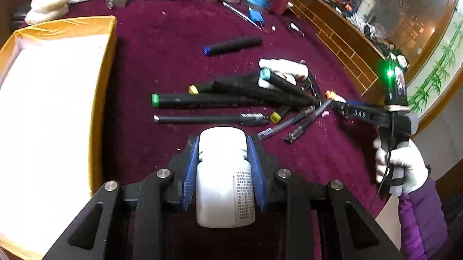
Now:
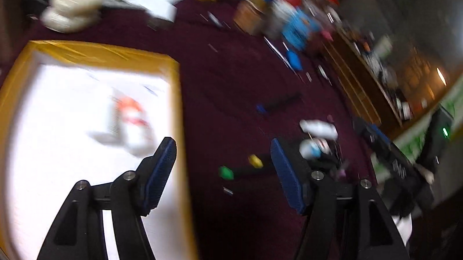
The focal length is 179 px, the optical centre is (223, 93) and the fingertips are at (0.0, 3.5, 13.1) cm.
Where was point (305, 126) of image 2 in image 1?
[263, 63]
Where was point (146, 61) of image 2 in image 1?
[93, 23]
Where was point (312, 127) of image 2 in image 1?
[272, 63]
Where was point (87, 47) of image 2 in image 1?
[51, 23]
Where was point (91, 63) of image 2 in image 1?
[55, 36]
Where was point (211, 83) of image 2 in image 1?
[155, 35]
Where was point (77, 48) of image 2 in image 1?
[45, 26]
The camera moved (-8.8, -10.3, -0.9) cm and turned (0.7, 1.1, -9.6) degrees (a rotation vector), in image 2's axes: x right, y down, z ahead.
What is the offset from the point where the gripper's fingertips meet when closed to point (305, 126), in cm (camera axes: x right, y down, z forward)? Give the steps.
In image 1: (263, 63)
Lens distortion: too large to triangulate
Estimated depth ≈ 31.8 cm
Right of the camera ≈ 16.0 cm
Down from the camera ≈ 6.4 cm
Offset = (right, down, depth) - fingertips = (16.0, 6.4, 31.8) - (0.0, 3.5, 13.1) = (16.0, 2.9, 18.7) cm
Between the fingers? no
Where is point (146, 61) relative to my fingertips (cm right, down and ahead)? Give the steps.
In image 1: (93, 23)
Lens distortion: too large to triangulate
Estimated depth ≈ 22.6 cm
Right of the camera ≈ -10.5 cm
Down from the camera ≈ -4.4 cm
Offset = (right, down, depth) - fingertips = (-10.5, -4.4, 22.6) - (0.0, 3.5, 13.1) = (-10.5, -7.9, 9.5) cm
Between the fingers? no
